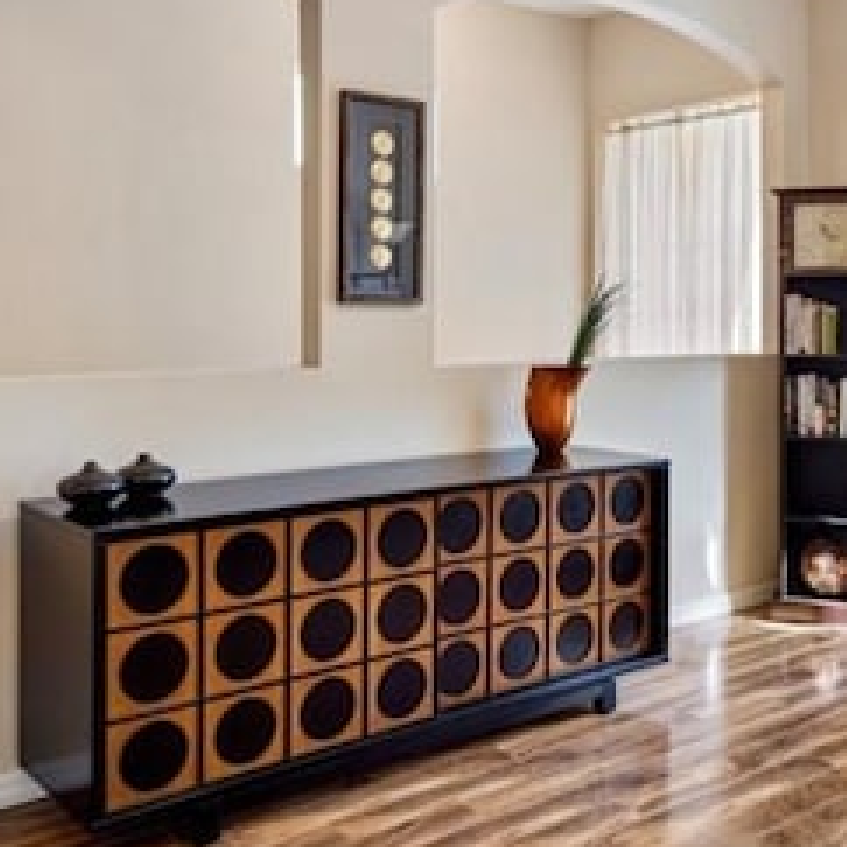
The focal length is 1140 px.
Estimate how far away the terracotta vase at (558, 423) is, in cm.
359.6
